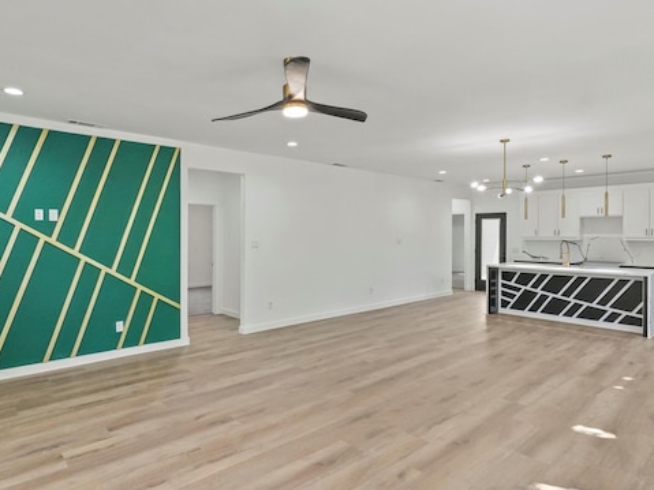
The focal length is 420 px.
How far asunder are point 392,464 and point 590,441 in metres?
1.46

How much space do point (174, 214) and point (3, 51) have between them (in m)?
2.85

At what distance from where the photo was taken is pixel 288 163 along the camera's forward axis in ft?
21.9

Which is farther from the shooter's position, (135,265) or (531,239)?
(531,239)

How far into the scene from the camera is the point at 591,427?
3.18m

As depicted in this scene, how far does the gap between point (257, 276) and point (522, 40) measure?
473 cm

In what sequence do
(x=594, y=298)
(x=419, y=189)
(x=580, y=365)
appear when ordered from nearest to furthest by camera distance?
(x=580, y=365) → (x=594, y=298) → (x=419, y=189)

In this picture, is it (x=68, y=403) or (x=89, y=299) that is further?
(x=89, y=299)

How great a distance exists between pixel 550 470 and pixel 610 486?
305mm

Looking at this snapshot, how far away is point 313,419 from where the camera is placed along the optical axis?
10.9ft

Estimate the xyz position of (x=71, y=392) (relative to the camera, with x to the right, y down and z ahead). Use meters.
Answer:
(-2.37, 1.36, 3.88)

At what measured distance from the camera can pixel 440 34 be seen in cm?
249

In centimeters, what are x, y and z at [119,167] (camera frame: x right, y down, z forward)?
(-247, -93, 494)

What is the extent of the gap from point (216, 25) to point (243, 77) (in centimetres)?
81

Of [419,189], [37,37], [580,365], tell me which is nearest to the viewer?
[37,37]

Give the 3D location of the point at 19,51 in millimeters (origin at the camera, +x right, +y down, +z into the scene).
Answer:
(-2021, -1277, 2714)

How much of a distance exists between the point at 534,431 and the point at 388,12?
301 centimetres

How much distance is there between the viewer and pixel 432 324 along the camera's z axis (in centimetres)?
671

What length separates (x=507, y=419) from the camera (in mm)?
3303

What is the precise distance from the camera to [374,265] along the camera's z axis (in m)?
8.08

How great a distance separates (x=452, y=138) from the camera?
204 inches

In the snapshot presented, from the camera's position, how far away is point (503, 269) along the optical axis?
752cm
